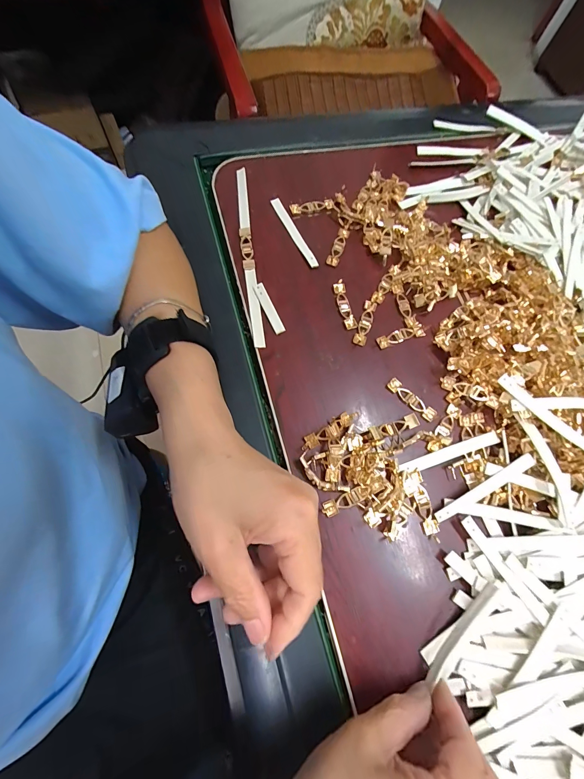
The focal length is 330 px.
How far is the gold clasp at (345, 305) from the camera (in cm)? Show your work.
Edges: (336, 282), (352, 329)
Physical size ~ 4.9 cm
Size in pixels = sqrt((352 - 336)**2 + (329 - 282)**2) = 50 px
Depth = focal length * physical size / size in pixels = 330 * 4.9 / 50 = 32.3 cm
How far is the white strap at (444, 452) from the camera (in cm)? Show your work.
Edges: (401, 471), (497, 435)
Physical size ~ 8.9 cm
Size in pixels = sqrt((497 - 401)**2 + (471 - 435)**2) = 103 px
Depth = focal length * physical size / size in pixels = 330 * 8.9 / 103 = 28.5 cm
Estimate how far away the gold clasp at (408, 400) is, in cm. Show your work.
Edges: (389, 381), (434, 419)
Physical size ~ 5.4 cm
Size in pixels = sqrt((434 - 389)**2 + (419 - 381)**2) = 59 px
Depth = focal length * physical size / size in pixels = 330 * 5.4 / 59 = 30.2 cm
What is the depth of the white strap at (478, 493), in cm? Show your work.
Edges: (437, 521), (532, 458)
Physical size ~ 9.4 cm
Size in pixels = sqrt((532 - 437)**2 + (521 - 458)**2) = 114 px
Depth = focal length * physical size / size in pixels = 330 * 9.4 / 114 = 27.2 cm
